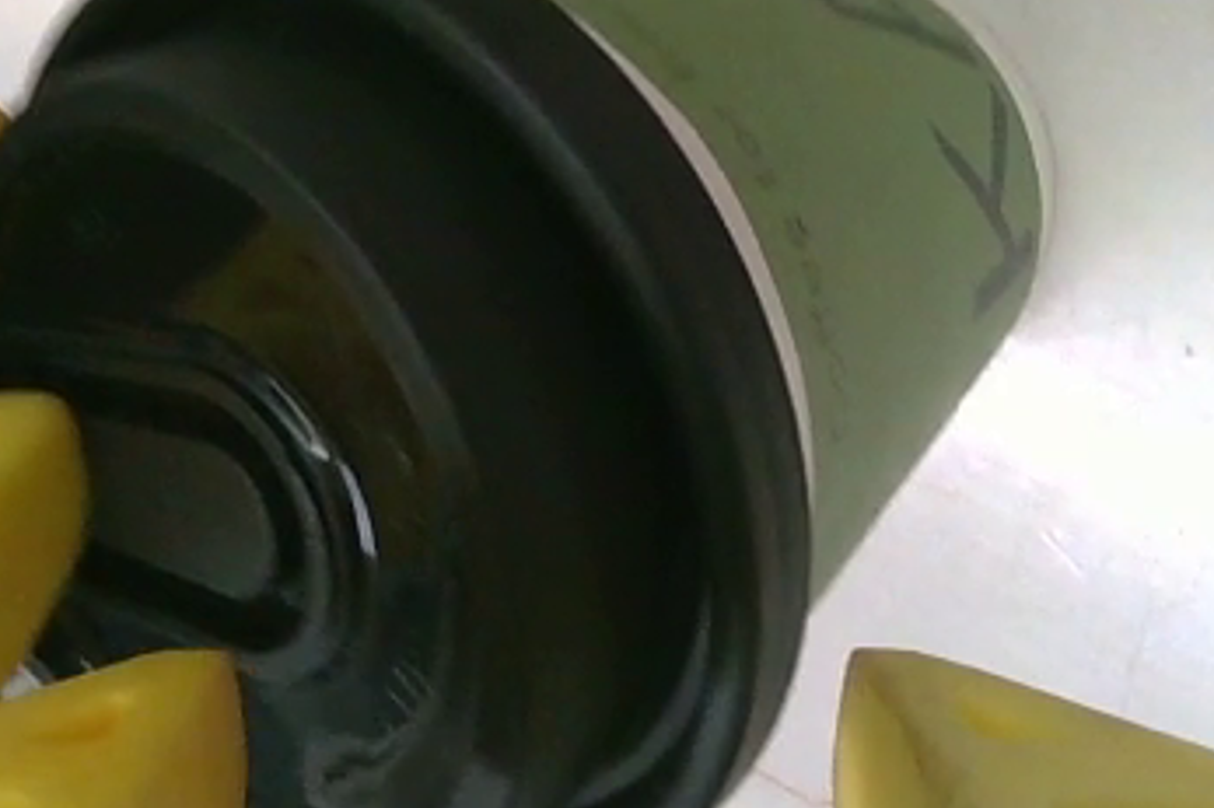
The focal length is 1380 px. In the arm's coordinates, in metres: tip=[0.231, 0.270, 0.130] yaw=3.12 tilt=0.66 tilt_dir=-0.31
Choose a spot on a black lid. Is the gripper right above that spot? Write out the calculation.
Black lid: pixel (376, 288)
Where the gripper would land: (541, 718)
Gap right in the image ~ -0.012 m
Gap up in the image ~ 0.030 m
Image right, in the arm's axes = (cos(yaw), sin(yaw)) = (cos(3.12), sin(3.12)) = (-1.000, 0.022)
Image up, in the arm's axes = (-sin(yaw), cos(yaw)) = (-0.022, -1.000)
Move = gap right * image right + gap up * image up = -0.012 * (-1.000, 0.022) + 0.030 * (-0.022, -1.000) = (0.011, -0.030) m
New position = tip + move = (0.231, 0.270) + (0.011, -0.030) = (0.242, 0.240) m
Length of the move = sqrt(0.011**2 + (-0.030)**2) = 0.032 m
Lined up (within 0.02 m)? 0.032 >= 0.02, so no
